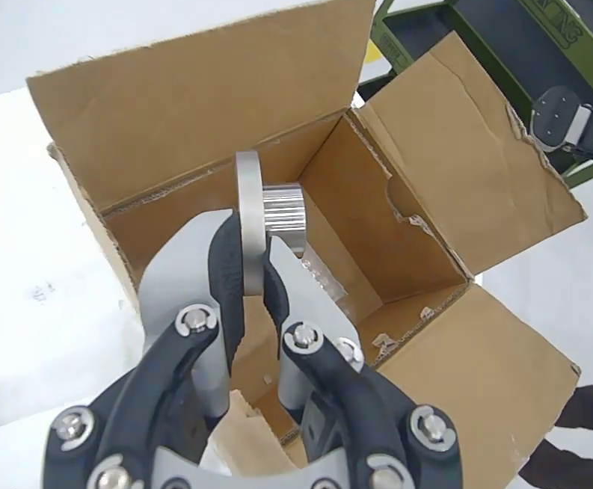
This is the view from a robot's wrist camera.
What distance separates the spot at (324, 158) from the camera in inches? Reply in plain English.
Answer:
Close to 19.0 inches.
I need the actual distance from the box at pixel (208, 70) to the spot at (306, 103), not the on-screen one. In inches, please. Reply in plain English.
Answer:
About 5.1 inches.
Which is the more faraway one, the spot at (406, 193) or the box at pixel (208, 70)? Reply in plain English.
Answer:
The spot at (406, 193), it's more distant.
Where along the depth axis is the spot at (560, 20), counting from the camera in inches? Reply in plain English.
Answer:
About 28.3 inches.
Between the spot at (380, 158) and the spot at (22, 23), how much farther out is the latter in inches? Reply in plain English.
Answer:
By about 27.8 inches.
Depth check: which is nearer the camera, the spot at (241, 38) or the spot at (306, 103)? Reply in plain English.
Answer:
It's the spot at (241, 38).
